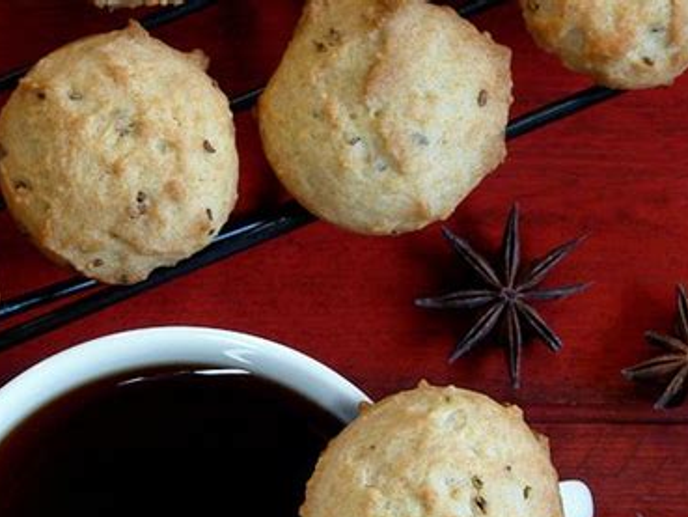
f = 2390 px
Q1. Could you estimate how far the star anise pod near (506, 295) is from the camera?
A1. Estimated at 41.3 centimetres.

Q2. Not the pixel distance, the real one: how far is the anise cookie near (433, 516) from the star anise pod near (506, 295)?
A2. ~5.9 centimetres

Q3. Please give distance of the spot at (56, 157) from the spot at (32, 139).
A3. About 0.6 centimetres, straight-line.

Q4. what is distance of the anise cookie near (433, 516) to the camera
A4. 37.1 centimetres or so.

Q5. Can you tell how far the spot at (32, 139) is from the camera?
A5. About 38.1 centimetres.

